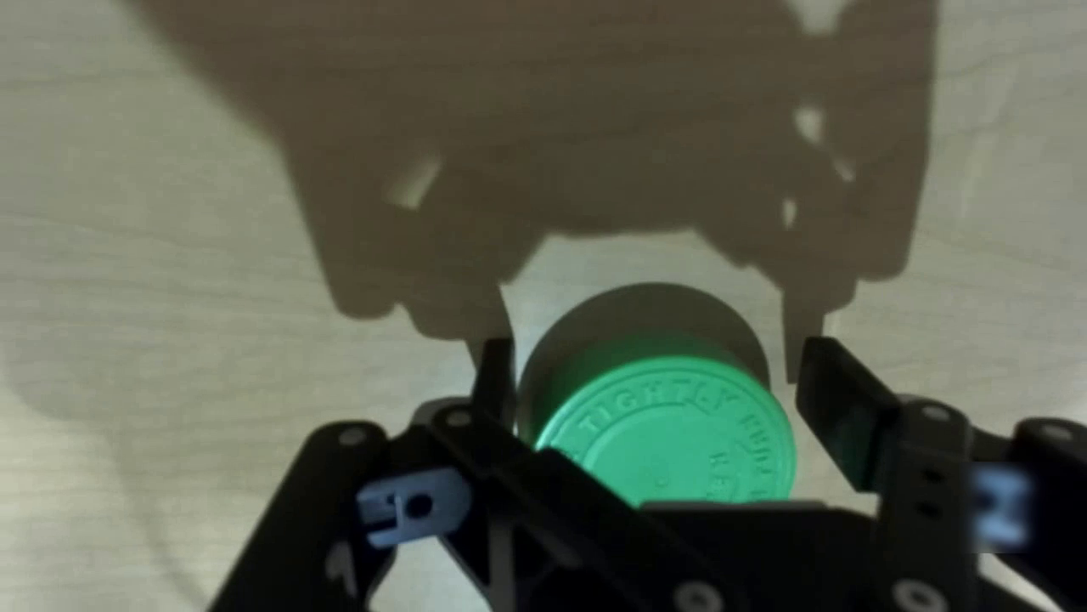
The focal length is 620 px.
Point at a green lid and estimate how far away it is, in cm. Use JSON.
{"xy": [655, 410], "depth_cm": 14.2}
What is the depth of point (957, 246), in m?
0.16
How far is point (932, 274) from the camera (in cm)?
16.1
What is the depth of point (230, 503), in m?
0.17
